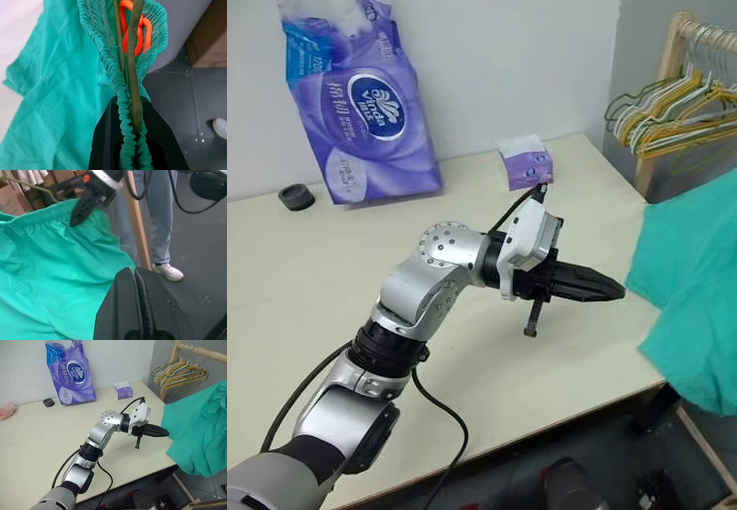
1. The point at (36, 274) is how far from the point at (44, 225)? Use cm. Roughly is fine.
Around 9 cm.
2. How far into the scene is the point at (64, 271), counting from the camera? Use cm. Roughly is fine.
Around 35 cm.
3. The point at (36, 274): less than 20 cm from camera?
No.
4. Tell me the distance from the camera to the point at (75, 234). Use cm. Roughly is fine.
Around 34 cm.
5. I want to know how far the point at (30, 323) is from the point at (75, 234). Use cm. Roughly is fine.
Around 17 cm.
6. Work out how much farther the point at (20, 235) lies from the camera than the point at (158, 335) does. Use cm. Roughly is fine.
Around 26 cm.
